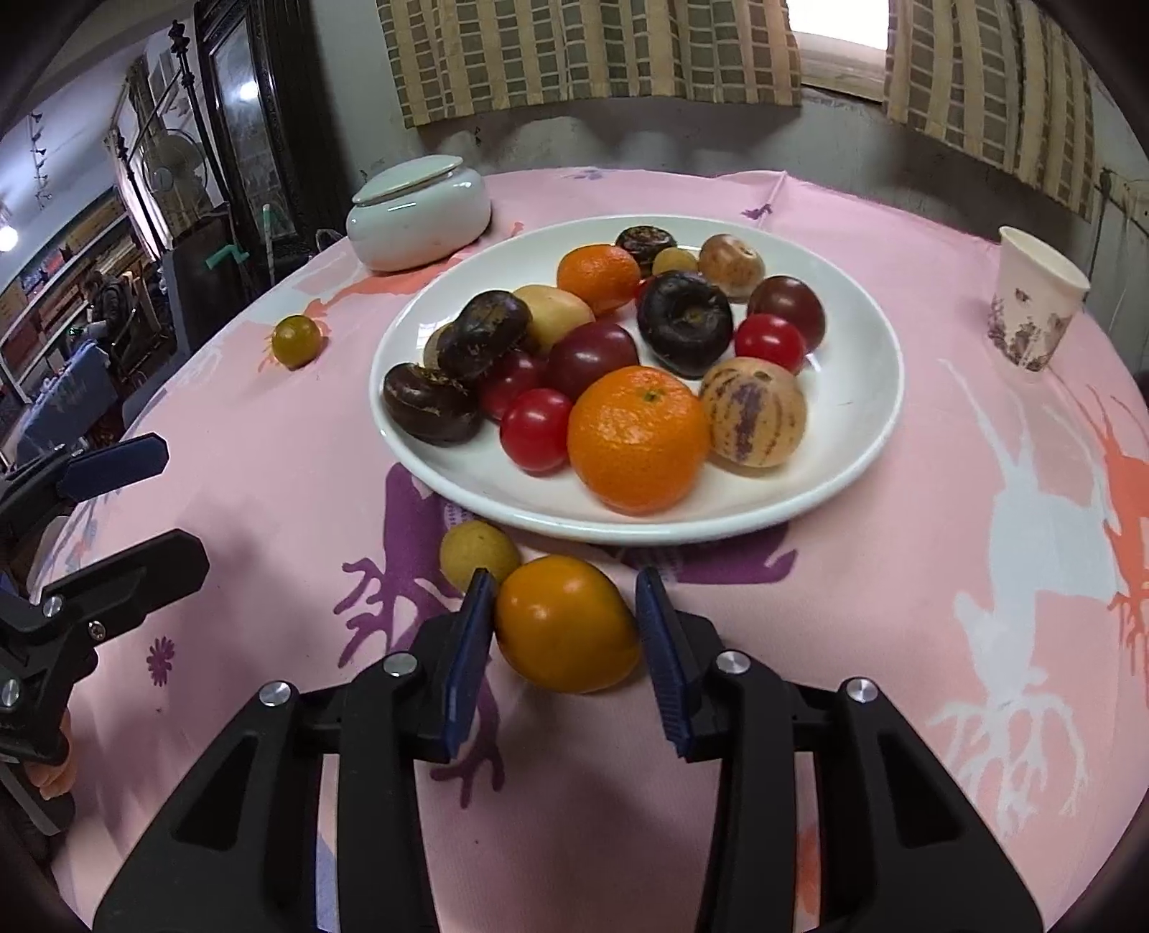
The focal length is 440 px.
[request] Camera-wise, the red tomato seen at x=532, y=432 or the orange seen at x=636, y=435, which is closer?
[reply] Looks like the orange.
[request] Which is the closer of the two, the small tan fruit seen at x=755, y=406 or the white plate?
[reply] Closer: the small tan fruit
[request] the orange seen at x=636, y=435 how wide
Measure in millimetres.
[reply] Approximately 45 mm.
